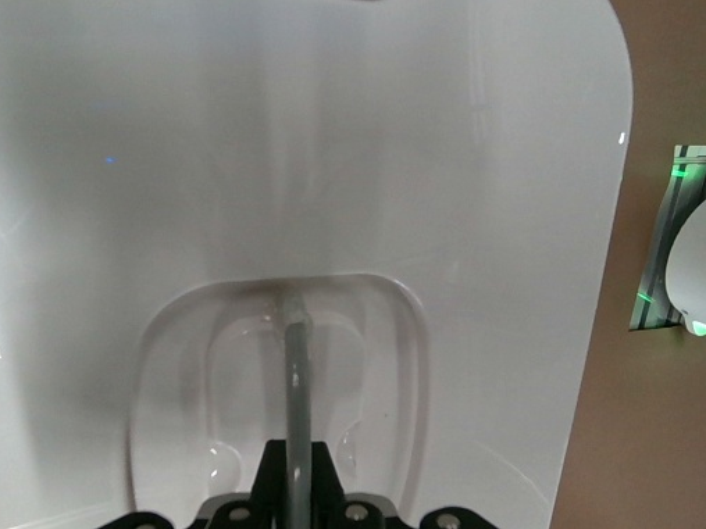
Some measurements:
nearer of the spot at pixel (4, 508) and the spot at pixel (638, 102): the spot at pixel (4, 508)
estimated 3D distance, the spot at pixel (400, 107) to the spot at pixel (660, 350): 52.5 centimeters
depth of the spot at pixel (306, 3): 18.8 centimeters
the spot at pixel (660, 350) range from camera: 60.2 centimeters
the spot at pixel (374, 257) z-depth: 23.1 centimeters
the spot at pixel (306, 3) / the spot at pixel (701, 68) distance: 44.7 centimeters
which farther the spot at pixel (701, 68) or the spot at pixel (400, 107): the spot at pixel (701, 68)
distance from the spot at pixel (638, 102) to the spot at pixel (374, 257): 36.6 centimeters
